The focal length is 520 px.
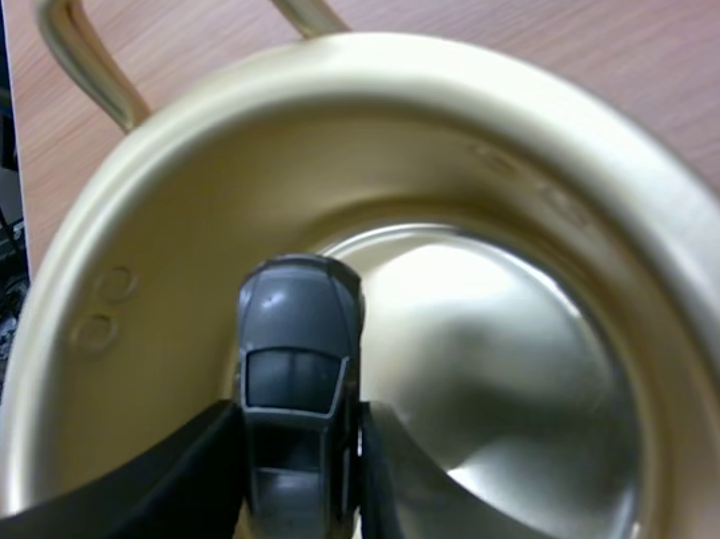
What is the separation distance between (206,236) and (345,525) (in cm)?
8.0

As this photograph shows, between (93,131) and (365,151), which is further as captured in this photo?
(93,131)

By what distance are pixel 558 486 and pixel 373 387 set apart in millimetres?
55

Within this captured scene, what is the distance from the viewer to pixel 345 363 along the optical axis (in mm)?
102

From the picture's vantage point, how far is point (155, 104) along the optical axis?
8.42 inches

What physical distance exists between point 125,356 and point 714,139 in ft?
0.528

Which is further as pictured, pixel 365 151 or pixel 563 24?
pixel 563 24

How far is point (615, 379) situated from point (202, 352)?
0.119 metres

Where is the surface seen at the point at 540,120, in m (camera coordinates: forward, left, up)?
(0.072, -0.025, 0.021)

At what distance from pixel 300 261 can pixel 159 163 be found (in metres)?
0.040

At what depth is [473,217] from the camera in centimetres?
13.7

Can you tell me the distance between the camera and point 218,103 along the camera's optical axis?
10.4 centimetres

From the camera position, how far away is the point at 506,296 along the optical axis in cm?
13.6

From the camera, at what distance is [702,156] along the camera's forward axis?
0.120 m

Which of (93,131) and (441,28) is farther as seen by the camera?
(93,131)

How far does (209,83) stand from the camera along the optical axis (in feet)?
0.346

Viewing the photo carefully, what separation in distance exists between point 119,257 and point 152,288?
0.015 meters

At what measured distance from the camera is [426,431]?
0.143 meters

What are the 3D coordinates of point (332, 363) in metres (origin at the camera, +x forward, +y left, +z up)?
(0.101, 0.006, -0.019)

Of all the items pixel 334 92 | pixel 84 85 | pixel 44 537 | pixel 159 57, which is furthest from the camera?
pixel 159 57

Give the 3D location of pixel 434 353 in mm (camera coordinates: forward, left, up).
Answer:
(144, -21, -23)

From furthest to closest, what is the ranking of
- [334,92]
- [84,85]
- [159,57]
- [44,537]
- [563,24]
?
[159,57] → [563,24] → [84,85] → [334,92] → [44,537]

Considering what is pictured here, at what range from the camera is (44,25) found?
0.338 ft
